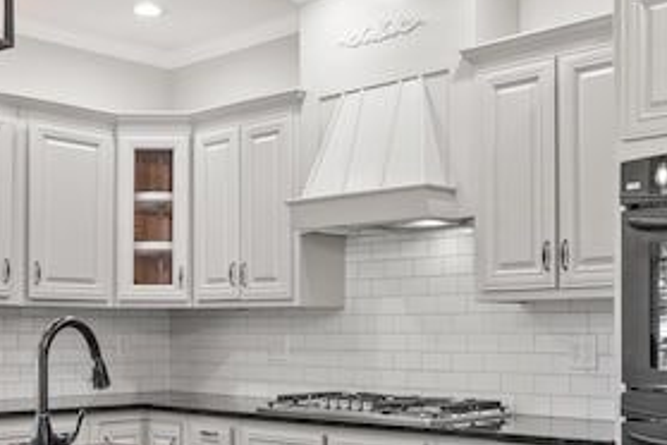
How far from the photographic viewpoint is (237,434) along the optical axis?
470 centimetres

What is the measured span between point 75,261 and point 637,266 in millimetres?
2914

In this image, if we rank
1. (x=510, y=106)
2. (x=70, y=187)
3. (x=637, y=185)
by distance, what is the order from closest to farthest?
(x=637, y=185) → (x=510, y=106) → (x=70, y=187)

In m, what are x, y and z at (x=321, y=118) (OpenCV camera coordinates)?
(-0.06, -0.46, 4.87)

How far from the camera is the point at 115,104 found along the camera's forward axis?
19.3ft

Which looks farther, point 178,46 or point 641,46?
point 178,46

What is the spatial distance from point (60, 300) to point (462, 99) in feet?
7.12

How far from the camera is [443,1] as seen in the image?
4447mm

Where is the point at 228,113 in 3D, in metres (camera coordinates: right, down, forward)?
(-0.52, -0.53, 5.32)

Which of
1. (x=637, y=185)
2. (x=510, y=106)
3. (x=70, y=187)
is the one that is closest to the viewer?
(x=637, y=185)

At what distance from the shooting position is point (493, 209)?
4233mm

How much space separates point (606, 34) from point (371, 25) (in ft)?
3.74

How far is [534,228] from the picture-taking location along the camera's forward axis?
4094mm

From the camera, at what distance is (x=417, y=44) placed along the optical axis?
14.8 feet

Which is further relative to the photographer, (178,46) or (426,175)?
(178,46)

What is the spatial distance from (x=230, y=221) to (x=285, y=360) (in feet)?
2.59

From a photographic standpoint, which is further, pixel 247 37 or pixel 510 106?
pixel 247 37

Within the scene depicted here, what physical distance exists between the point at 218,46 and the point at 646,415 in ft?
11.3

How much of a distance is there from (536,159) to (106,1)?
2.31 m

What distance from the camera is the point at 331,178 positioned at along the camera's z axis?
15.4 ft

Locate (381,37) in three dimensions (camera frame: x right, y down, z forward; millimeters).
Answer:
(200, -781, 4654)

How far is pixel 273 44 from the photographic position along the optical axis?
561 cm

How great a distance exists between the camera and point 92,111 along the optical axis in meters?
5.33
